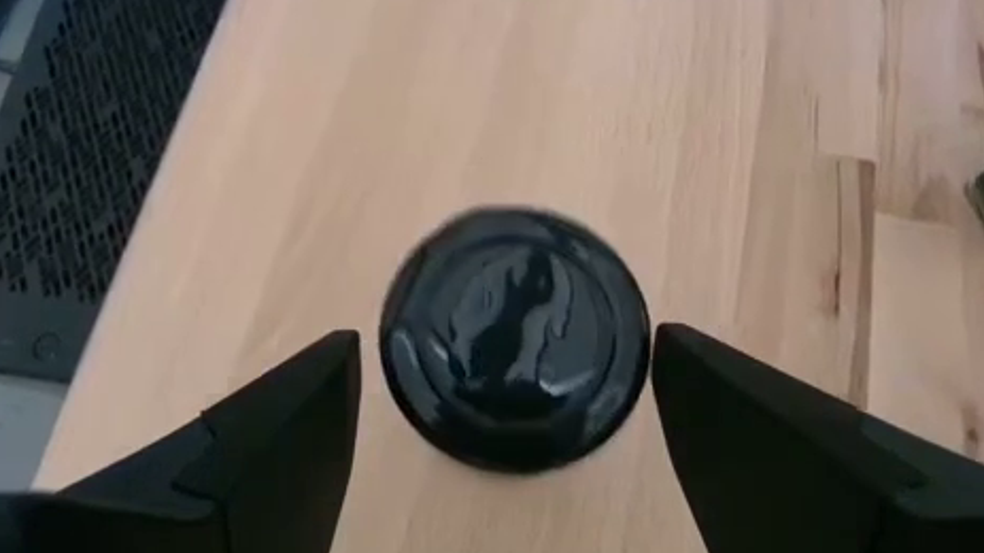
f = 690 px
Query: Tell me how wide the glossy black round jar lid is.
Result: 36 mm
